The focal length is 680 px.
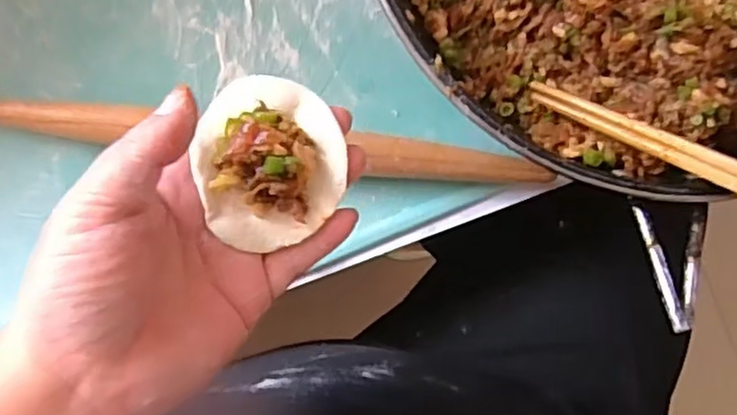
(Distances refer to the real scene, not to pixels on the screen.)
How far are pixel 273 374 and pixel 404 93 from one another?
7.06 inches

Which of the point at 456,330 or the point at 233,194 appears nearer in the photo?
the point at 233,194

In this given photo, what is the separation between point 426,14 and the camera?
0.374 m

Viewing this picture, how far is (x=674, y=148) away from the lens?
0.322m

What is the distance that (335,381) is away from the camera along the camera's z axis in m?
0.352

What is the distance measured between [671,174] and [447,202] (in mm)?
122

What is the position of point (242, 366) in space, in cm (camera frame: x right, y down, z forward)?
(-7.1, 8.9, 38.2)

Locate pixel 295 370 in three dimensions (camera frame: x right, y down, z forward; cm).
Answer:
(-3.9, 8.7, 36.4)

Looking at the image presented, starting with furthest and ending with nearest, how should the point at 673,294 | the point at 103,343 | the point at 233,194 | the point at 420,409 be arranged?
1. the point at 420,409
2. the point at 673,294
3. the point at 233,194
4. the point at 103,343

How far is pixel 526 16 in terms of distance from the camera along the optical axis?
0.371m

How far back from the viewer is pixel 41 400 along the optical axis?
215 millimetres

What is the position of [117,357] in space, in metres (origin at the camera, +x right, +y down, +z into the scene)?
(-0.082, 0.049, 0.222)

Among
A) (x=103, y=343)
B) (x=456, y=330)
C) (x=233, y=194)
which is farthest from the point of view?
(x=456, y=330)

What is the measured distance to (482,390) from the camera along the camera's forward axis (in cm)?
38.0

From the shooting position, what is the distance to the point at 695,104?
0.348 m

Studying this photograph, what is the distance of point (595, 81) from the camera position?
362mm

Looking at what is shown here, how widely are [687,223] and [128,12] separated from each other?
324mm

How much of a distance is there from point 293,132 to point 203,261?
0.061m

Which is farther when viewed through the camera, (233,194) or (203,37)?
(203,37)

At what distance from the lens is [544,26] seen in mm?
368

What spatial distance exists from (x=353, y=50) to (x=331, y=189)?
16.2cm

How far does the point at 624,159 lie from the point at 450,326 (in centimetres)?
16.5

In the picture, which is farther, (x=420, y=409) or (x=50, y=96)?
(x=50, y=96)
